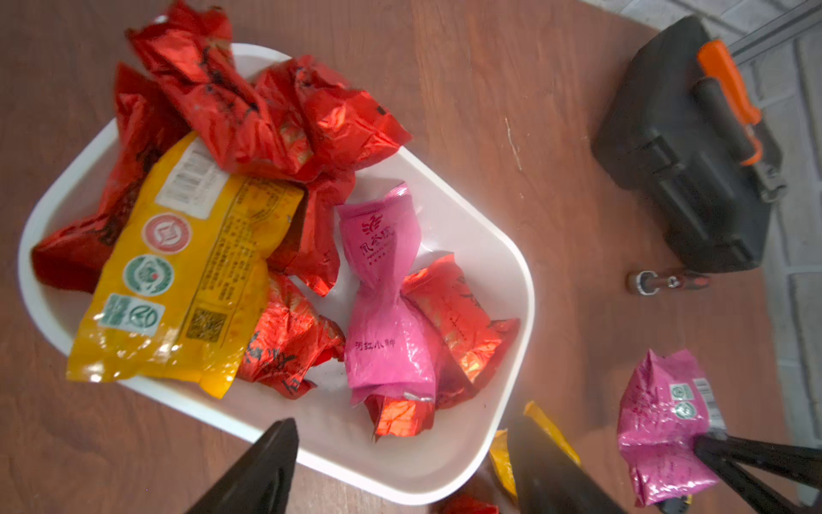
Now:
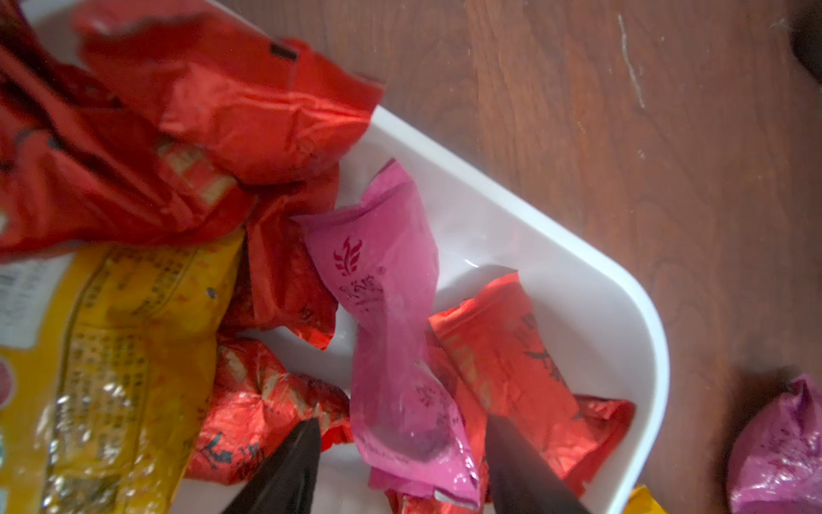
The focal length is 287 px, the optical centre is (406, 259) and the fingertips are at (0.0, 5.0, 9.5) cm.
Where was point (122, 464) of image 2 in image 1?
[230, 308]
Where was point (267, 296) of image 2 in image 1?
[311, 235]
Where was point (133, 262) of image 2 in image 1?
[257, 188]
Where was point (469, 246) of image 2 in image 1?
[424, 234]
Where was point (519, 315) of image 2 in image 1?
[455, 277]
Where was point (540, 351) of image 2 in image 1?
[469, 293]
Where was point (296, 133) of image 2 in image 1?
[365, 144]
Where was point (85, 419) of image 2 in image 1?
[219, 271]
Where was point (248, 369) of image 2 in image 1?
[280, 291]
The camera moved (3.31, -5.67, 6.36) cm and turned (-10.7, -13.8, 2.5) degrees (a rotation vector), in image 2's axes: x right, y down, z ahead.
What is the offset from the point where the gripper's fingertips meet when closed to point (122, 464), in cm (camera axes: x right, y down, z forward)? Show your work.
Same point in image 1: (230, 308)
Lens distortion: small
Corrected for the turn = (230, 308) rotated by (10.7, 13.8, -2.5) degrees = (317, 257)
Disparity in y = 257 - 464 = -207 px
Pixels from centre = 257 - 259 = -2 px
Depth = (focal length * move down - pixels from centre * move ahead) / disparity = (287 * (-5.67) - (-2) * 6.36) / (-207) = (-1627.29 - (-12.72)) / (-207) = -1614.57 / (-207) = 7.8 cm
Right of the camera ≈ -7.8 cm
Down from the camera ≈ 5.3 cm
Offset = (right, down, depth) - fingertips = (-7.8, 5.3, 7.8) - (0.0, 5.0, 9.5) = (-7.8, 0.3, -1.7) cm
Would closing now pinch that exact spot? no
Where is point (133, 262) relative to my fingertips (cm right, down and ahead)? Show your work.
Same point in image 1: (257, 188)
Lens distortion: small
Corrected for the turn = (257, 188) rotated by (10.7, 13.8, -2.5) degrees = (326, 142)
Disparity in x = 326 - 133 = 193 px
Pixels from centre = 326 - 406 = -80 px
Depth = (focal length * move right - pixels from centre * move ahead) / disparity = (287 * 3.31 - (-80) * 6.36) / 193 = (949.97 - (-508.8)) / 193 = 1458.77 / 193 = 7.6 cm
Right of the camera = (x - centre x) * depth / focal length = (133 - 406) * 7.6 / 287 = -7.2 cm
Down from the camera = (y - centre y) * depth / focal length = (262 - 259) * 7.6 / 287 = 0.1 cm
Offset = (right, down, depth) - fingertips = (-7.2, 0.1, 7.6) - (0.0, 5.0, 9.5) = (-7.2, -4.9, -1.9) cm
Would closing now pinch that exact spot? no
